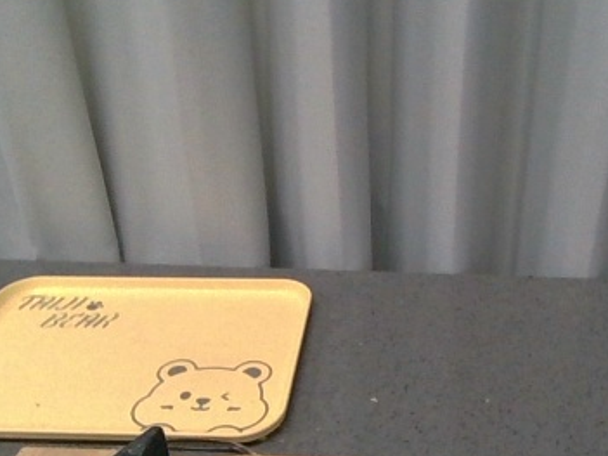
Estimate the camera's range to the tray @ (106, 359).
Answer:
Its depth is about 601 millimetres.
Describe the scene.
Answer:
A yellow tray with a cartoon bear and dark lettering lies on the left of a dark speckled surface. Pale grey curtains hang behind it, and the right side of the surface is mostly bare.
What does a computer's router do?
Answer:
A router passes data between networks, such as a home network and the internet.
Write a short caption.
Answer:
A yellow tray with a winking cartoon bear lies on a dark speckled surface.
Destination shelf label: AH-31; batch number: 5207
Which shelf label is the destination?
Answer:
The destination shelf label is AH-31.
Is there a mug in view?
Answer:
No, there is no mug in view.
